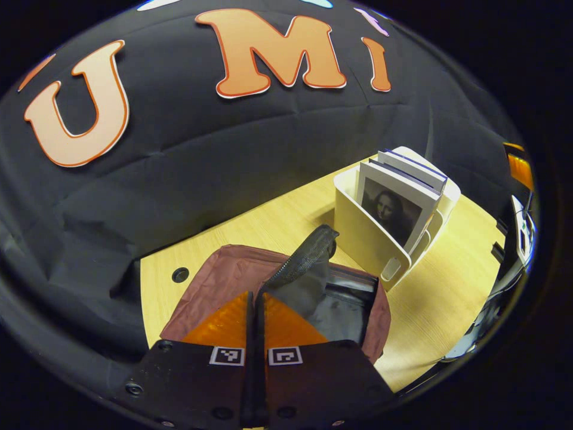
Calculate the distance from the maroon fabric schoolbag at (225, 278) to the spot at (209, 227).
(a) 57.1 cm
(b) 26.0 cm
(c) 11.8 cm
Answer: (b)
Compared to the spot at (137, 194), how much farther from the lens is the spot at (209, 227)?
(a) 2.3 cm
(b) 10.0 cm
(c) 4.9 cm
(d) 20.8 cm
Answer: (d)
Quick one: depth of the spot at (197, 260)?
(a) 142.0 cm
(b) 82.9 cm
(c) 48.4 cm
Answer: (c)
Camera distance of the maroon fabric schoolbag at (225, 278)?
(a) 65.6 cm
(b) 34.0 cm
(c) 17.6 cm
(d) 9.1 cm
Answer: (b)
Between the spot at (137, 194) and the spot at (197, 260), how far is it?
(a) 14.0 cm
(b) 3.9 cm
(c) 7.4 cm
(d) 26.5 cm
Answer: (d)
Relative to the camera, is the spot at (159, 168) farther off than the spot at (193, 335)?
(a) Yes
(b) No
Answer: (a)
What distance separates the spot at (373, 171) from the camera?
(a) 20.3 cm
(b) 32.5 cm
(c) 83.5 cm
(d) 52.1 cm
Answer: (b)
